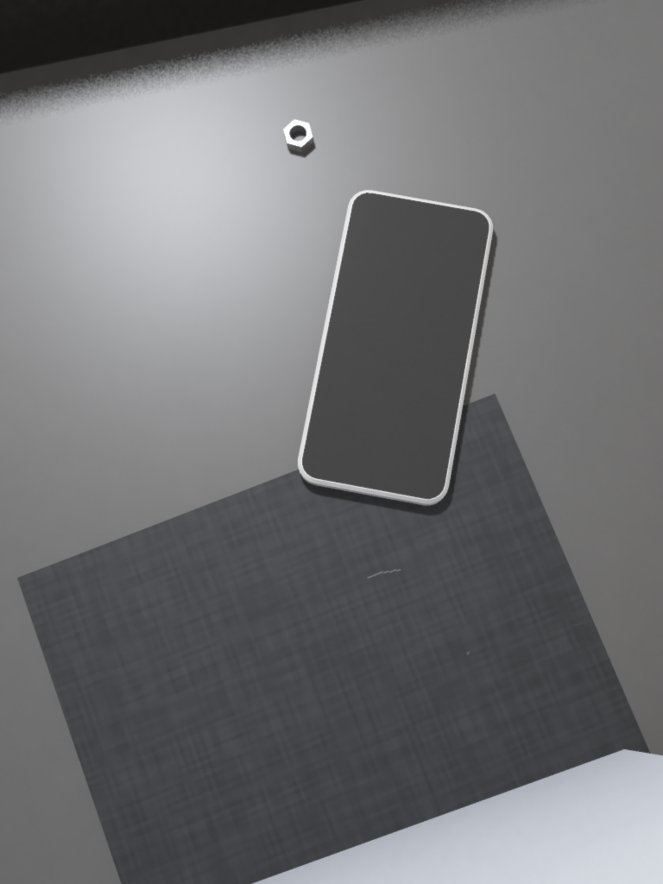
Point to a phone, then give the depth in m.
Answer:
[396,348], 0.593 m

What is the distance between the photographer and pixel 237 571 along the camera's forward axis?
0.580 m

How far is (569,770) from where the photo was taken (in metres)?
0.557

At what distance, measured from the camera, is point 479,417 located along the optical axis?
0.595m

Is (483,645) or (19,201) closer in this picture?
(483,645)

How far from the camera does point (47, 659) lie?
0.572 m

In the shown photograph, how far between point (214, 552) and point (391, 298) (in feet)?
0.481

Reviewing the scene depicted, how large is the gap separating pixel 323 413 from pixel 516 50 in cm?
21.4

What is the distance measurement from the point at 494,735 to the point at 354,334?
0.643ft

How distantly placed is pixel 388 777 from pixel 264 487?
0.144m

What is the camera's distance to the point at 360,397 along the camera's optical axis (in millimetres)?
588

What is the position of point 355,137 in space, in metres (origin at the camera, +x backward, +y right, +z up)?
(-0.625, 0.012, 0.152)

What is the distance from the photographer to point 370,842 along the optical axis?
0.548 meters

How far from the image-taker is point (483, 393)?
59.8 centimetres

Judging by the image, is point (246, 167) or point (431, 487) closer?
point (431, 487)

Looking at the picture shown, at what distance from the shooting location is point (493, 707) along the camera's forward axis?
1.861 feet

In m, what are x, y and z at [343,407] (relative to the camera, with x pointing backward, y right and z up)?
(-0.587, 0.005, 0.016)

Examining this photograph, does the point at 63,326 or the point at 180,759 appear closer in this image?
the point at 180,759
